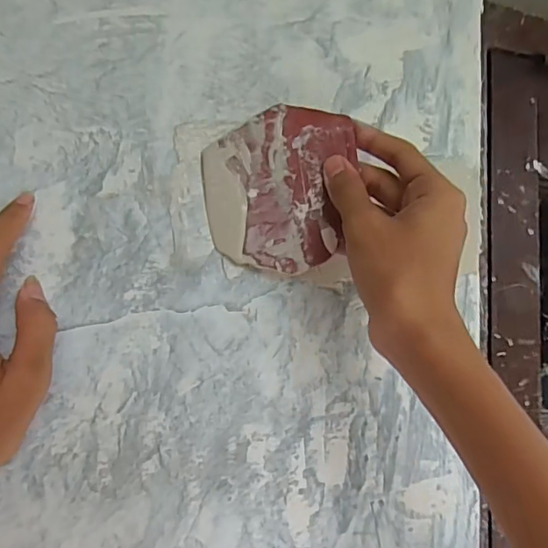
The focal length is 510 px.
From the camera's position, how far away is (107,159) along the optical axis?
0.997 feet

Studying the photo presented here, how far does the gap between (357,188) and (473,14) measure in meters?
0.208

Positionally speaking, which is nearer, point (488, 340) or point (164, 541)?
point (164, 541)

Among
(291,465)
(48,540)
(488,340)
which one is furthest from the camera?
(488,340)

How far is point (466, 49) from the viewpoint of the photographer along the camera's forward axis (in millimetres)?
389

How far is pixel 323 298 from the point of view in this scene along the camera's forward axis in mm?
342

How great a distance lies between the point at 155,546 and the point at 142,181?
215 mm

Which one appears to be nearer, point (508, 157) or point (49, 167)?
point (49, 167)

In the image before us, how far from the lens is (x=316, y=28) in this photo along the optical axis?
1.156ft

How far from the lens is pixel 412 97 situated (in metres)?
0.372

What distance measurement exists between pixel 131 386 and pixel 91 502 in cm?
6.7

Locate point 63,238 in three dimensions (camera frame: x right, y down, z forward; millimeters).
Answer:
(-120, -20, 294)

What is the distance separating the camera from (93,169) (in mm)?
301

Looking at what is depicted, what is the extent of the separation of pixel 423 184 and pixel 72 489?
257 mm

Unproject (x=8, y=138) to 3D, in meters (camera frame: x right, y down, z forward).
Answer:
(-0.150, -0.076, 0.290)

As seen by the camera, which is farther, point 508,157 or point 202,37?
point 508,157

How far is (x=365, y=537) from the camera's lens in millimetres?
336

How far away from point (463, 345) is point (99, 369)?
0.197 meters

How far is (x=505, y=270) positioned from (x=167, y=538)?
326 mm

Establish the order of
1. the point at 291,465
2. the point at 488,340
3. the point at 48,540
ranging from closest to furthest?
the point at 48,540, the point at 291,465, the point at 488,340

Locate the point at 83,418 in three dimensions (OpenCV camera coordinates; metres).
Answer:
(-0.108, 0.082, 0.289)

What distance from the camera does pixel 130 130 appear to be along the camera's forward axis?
308 mm

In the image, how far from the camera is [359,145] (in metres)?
0.310
